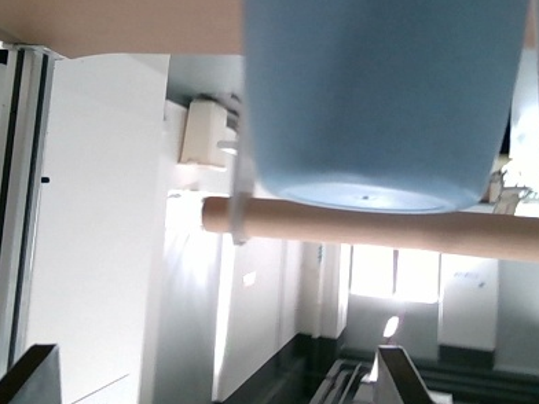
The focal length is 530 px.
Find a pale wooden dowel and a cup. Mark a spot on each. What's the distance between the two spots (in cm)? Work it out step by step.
Pale wooden dowel: pixel (497, 235), depth ~ 15.7 cm
Cup: pixel (388, 11), depth ~ 11.5 cm
Offset in the image plane ~ 7.0 cm
Depth offset = 15.7 - 11.5 = 4.2 cm
Total distance = sqrt(offset in the image plane**2 + depth offset**2) = sqrt(7.0**2 + 4.2**2) = 8.2 cm
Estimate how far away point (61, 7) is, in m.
0.482
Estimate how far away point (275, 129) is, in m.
0.130
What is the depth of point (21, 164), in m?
0.614
